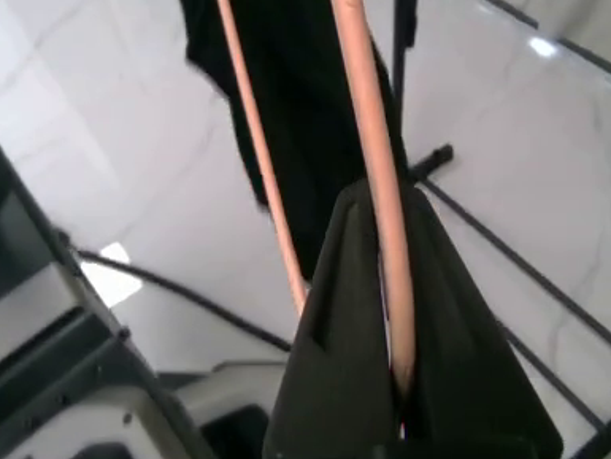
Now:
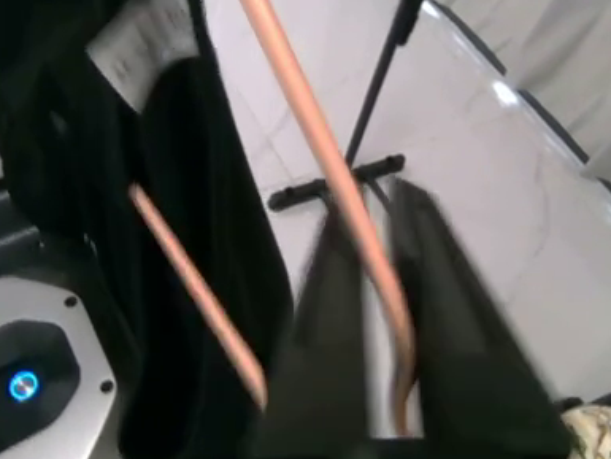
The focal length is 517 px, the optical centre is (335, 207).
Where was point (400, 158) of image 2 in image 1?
[447, 148]
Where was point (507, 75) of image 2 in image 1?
[540, 28]
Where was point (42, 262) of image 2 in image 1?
[102, 385]
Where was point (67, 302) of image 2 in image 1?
[125, 420]
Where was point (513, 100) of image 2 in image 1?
[553, 51]
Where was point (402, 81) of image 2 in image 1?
[433, 69]
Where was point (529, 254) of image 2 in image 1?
[607, 209]
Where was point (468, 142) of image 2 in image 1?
[515, 109]
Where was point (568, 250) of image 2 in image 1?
out of view
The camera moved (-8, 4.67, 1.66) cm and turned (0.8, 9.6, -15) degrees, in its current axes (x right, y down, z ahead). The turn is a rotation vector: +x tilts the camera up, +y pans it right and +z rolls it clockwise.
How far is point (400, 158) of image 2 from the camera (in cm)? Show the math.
In image 1: (447, 148)
Lens distortion: small
Corrected for the turn = (447, 148) rotated by (-0.8, -9.6, 15) degrees = (370, 176)
Shift in x = 370 - 400 = -30 px
Pixels from centre = 370 - 335 = 35 px
Depth = (focal length · move right - pixels from centre · move ahead) / shift = (517 · (-8) - 35 · 1.66) / (-30) = (-4136 - 58.1) / (-30) = -4194.1 / (-30) = 139.8 cm
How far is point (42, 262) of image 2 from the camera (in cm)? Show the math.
In image 1: (102, 385)
Lens distortion: small
Corrected for the turn = (102, 385) rotated by (-0.8, -9.6, 15) degrees = (-58, 326)
Shift in x = -58 - 42 = -100 px
Pixels from centre = -58 - 335 = -393 px
Depth = (focal length · move right - pixels from centre · move ahead) / shift = (517 · (-8) - (-393) · 1.66) / (-100) = (-4136 - (-652.38)) / (-100) = -3483.62 / (-100) = 34.8 cm
